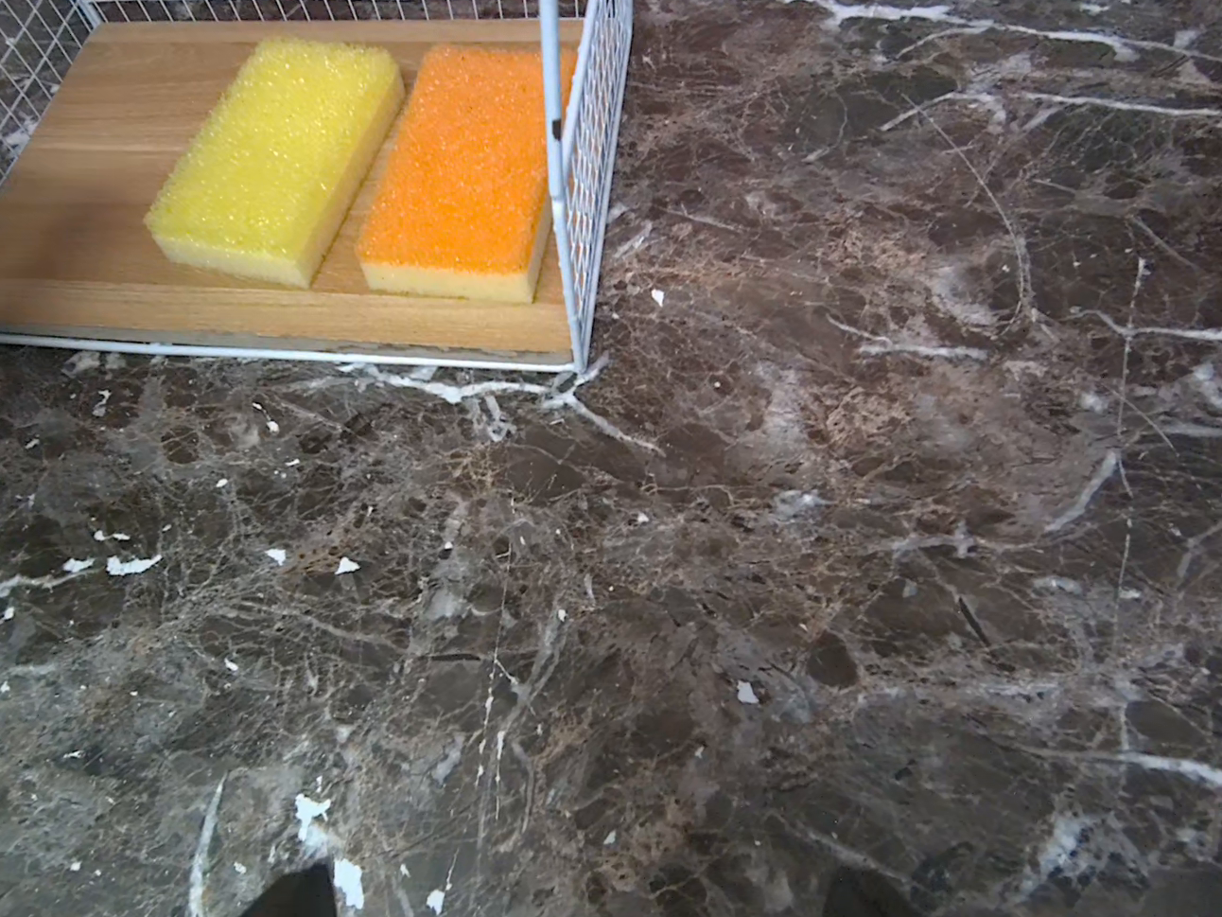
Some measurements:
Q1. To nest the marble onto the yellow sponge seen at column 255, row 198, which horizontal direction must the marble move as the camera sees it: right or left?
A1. Left.

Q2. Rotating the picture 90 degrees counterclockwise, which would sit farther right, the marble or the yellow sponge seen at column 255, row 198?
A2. The marble.

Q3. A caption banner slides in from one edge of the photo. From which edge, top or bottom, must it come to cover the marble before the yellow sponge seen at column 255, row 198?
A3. Bottom.

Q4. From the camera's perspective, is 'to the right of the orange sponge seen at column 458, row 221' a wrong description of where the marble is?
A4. No.

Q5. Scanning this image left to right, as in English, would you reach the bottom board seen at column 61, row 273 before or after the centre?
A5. Before.

